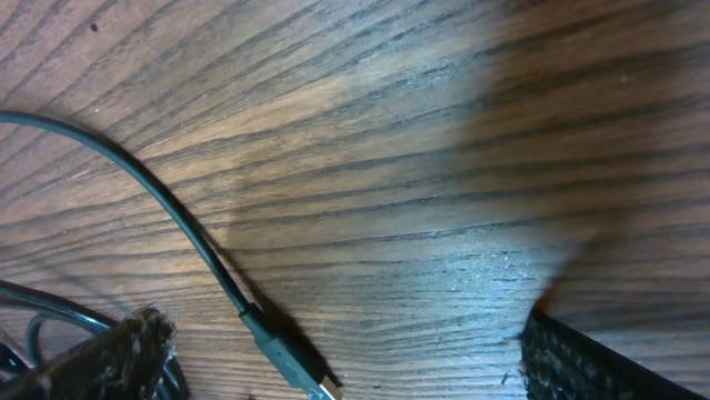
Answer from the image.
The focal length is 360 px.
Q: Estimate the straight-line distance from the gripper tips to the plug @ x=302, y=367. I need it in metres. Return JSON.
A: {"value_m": 0.04}
